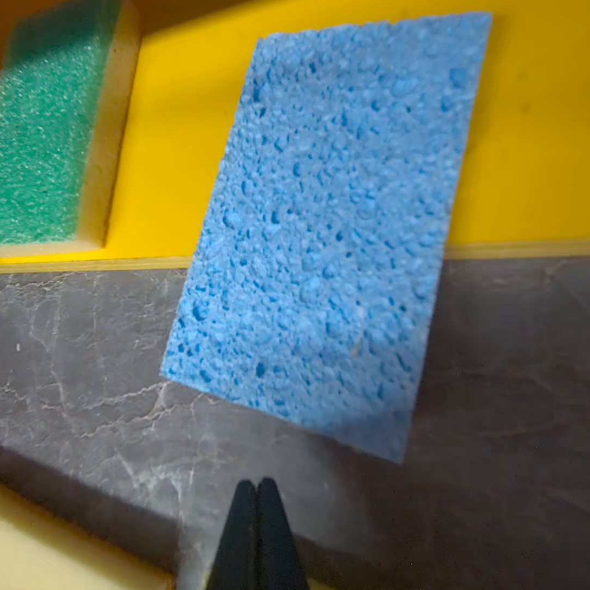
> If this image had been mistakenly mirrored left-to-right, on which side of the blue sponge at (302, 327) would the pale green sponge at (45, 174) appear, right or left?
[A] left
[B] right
B
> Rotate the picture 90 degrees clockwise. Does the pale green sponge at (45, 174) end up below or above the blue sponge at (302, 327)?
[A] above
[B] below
A
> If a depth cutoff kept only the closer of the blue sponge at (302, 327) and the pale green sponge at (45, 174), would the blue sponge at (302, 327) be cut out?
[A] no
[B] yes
A
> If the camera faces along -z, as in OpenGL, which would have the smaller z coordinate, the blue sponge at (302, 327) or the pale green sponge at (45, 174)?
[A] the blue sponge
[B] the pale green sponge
B
